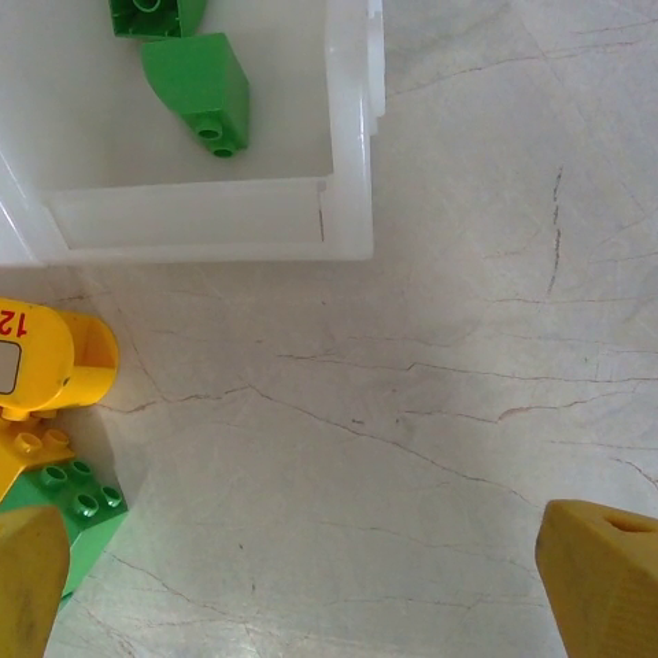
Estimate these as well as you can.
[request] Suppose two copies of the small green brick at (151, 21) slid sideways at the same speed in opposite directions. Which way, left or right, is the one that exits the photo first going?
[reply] left
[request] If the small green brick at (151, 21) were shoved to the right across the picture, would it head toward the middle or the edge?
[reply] the middle
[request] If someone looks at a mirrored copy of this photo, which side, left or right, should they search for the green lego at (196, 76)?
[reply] right
